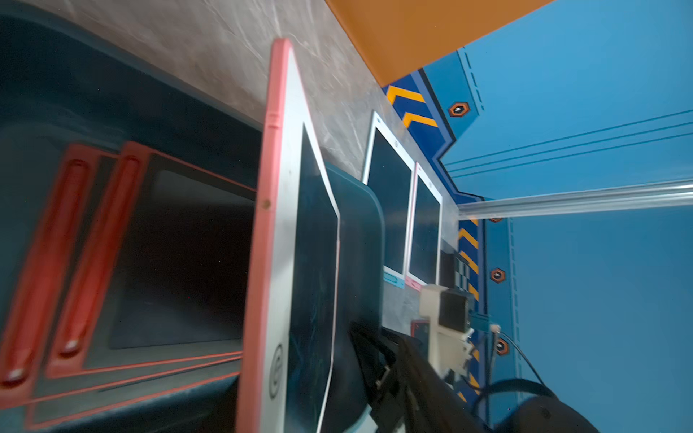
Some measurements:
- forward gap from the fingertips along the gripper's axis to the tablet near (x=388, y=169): 41.1 centimetres
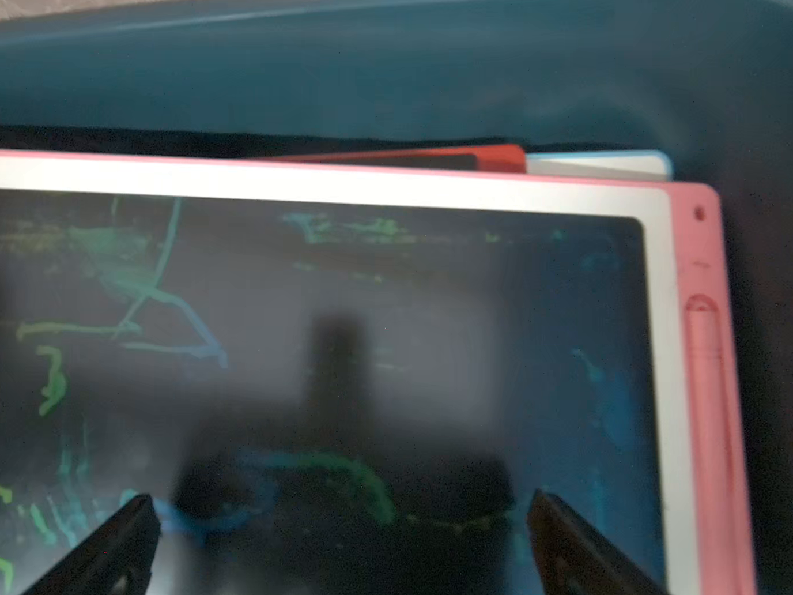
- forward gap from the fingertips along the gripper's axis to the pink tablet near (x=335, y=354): 2.9 centimetres
